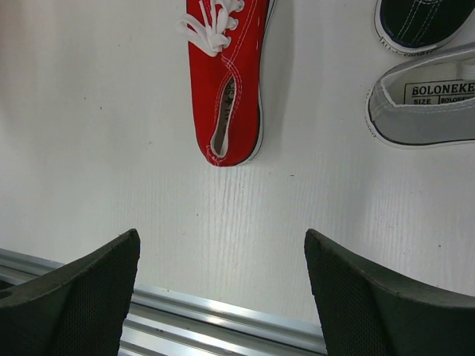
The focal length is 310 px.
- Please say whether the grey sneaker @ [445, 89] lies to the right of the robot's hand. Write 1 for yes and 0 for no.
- 1
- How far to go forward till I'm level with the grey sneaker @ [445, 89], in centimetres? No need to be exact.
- Approx. 13 cm.
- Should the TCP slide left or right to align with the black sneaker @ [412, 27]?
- For the black sneaker @ [412, 27], it's right.
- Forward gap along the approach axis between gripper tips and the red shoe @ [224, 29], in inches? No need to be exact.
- 7 in ahead.
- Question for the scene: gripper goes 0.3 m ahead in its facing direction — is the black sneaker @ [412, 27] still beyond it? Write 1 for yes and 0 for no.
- 0
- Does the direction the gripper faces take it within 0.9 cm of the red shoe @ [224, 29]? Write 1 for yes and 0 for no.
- 0
